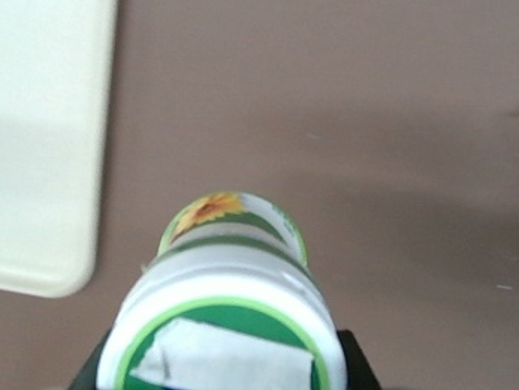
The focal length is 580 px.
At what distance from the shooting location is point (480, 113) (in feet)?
1.209

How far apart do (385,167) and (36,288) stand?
0.862ft

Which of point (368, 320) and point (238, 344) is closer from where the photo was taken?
point (238, 344)

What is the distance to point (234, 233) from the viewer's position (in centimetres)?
15.7

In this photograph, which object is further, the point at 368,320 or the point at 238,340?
the point at 368,320

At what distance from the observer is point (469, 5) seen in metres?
0.345

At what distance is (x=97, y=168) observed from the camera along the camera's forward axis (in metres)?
0.391

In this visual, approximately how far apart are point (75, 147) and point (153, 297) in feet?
0.950

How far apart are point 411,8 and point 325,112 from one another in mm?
84

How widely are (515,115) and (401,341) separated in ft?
0.592

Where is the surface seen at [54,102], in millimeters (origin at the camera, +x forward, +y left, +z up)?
(380, 136, 61)

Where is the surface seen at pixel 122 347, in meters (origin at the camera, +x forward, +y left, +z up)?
(0.125, 0.029, -0.032)

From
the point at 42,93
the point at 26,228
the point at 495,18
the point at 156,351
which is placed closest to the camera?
the point at 156,351

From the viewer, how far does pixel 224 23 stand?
35.8 cm

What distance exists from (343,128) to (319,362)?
267 millimetres

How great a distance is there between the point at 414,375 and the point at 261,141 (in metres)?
0.213

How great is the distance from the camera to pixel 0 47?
37.0cm

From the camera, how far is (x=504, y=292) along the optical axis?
1.353ft

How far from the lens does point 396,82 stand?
1.198 feet

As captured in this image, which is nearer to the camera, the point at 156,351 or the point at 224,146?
the point at 156,351

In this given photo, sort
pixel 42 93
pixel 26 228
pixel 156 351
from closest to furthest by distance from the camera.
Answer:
pixel 156 351 < pixel 42 93 < pixel 26 228

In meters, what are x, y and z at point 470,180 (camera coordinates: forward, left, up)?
(0.385, -0.142, 0.010)

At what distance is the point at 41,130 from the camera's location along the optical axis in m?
0.388
